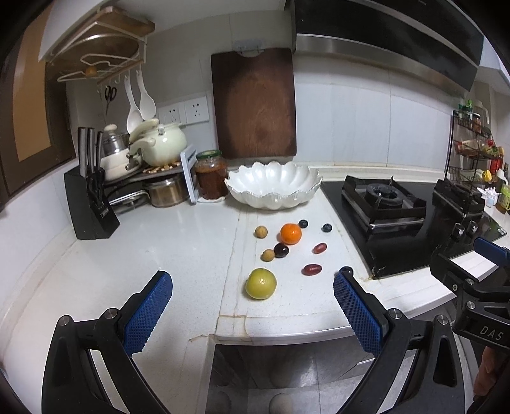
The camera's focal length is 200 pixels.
the white countertop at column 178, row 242 vs the jar farther	The jar.
the wooden cutting board compared to the dark grape, nearer	The dark grape.
less depth (the yellow-green round fruit vs the scalloped white bowl)	The yellow-green round fruit.
the black knife block observed depth	16 inches.
the jar width, estimated	4 inches.
the orange tangerine camera distance	15 inches.
